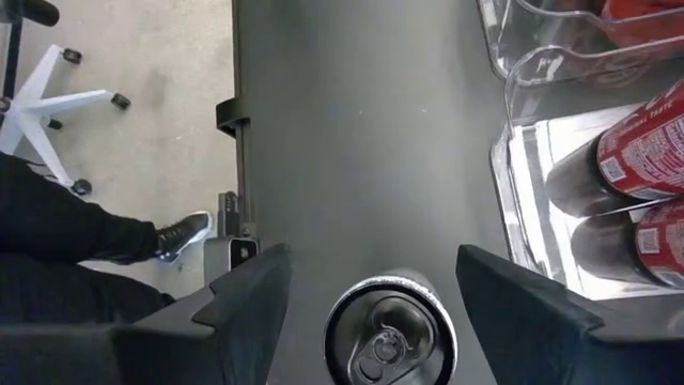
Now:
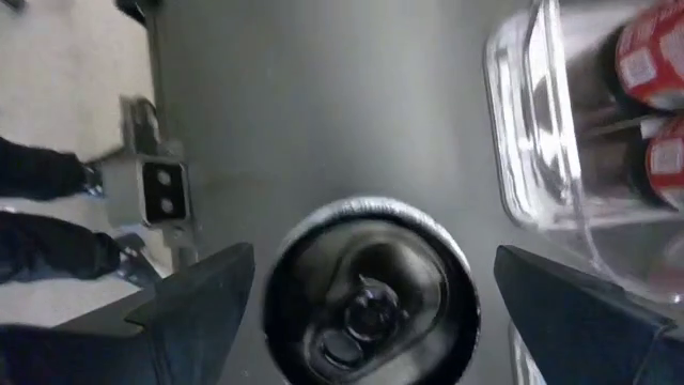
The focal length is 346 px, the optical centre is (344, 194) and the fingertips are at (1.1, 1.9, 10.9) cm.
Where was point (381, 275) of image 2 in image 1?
[394, 323]
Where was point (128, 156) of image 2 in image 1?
[222, 237]
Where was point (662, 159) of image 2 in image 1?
[646, 242]
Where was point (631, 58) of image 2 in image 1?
[606, 161]
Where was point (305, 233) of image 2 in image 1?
[348, 296]
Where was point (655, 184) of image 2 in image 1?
[647, 263]
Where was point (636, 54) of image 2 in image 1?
[609, 159]
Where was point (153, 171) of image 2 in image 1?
[237, 248]
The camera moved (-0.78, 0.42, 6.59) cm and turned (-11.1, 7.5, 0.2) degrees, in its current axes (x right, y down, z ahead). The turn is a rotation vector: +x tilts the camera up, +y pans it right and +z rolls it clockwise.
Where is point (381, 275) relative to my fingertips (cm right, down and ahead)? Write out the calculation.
In image 1: (394, 323)
Lens distortion: small
With the camera's turn undone = (394, 323) rotated by (11.1, -7.5, -0.2) degrees = (347, 250)
Shift in x = 347 - 381 = -34 px
Pixels from centre = 347 - 344 = 3 px
Depth = (focal length * move right - pixels from centre * move ahead) / shift = (346 * (-0.78) - 3 * 6.59) / (-34) = (-269.88 - 19.77) / (-34) = -289.65 / (-34) = 8.5 cm
Right of the camera = (x - centre x) * depth / focal length = (381 - 344) * 8.5 / 346 = 0.9 cm
Down from the camera = (y - centre y) * depth / focal length = (275 - 194) * 8.5 / 346 = 2.0 cm
Offset = (right, down, depth) - fingertips = (0.9, 2.0, 8.5) - (1.1, 1.9, 10.9) = (-0.2, 0.1, -2.4) cm
Would the fingertips close on that exact spot? yes
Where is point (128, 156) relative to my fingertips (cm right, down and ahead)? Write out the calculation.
In image 1: (222, 237)
Lens distortion: small
With the camera's turn undone = (222, 237) rotated by (11.1, -7.5, -0.2) degrees = (169, 171)
Shift in x = 169 - 128 = 41 px
Pixels from centre = 169 - 344 = -175 px
Depth = (focal length * move right - pixels from centre * move ahead) / shift = (346 * (-0.78) - (-175) * 6.59) / 41 = (-269.88 - (-1153.25)) / 41 = 883.37 / 41 = 21.5 cm
Right of the camera = (x - centre x) * depth / focal length = (128 - 344) * 21.5 / 346 = -13.4 cm
Down from the camera = (y - centre y) * depth / focal length = (156 - 194) * 21.5 / 346 = -2.4 cm
Offset = (right, down, depth) - fingertips = (-13.4, -2.4, 21.5) - (1.1, 1.9, 10.9) = (-14.5, -4.3, 10.6) cm
Would the fingertips close on that exact spot? no
